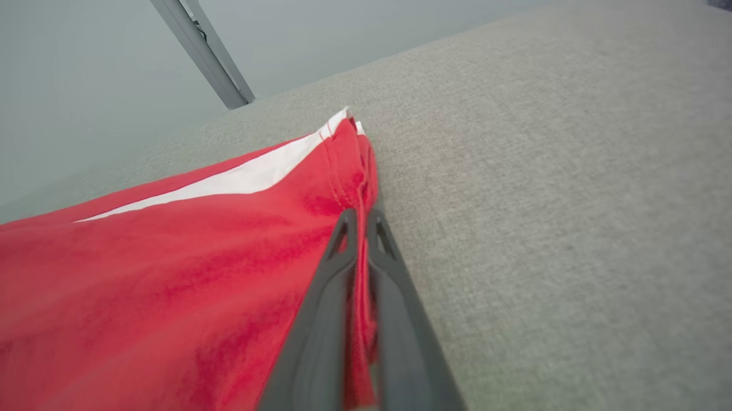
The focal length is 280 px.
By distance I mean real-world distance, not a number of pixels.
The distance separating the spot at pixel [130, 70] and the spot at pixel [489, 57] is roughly 23.6 in.
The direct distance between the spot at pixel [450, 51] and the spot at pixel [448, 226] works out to 7.3 in.
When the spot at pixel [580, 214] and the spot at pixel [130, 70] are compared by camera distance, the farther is the spot at pixel [130, 70].
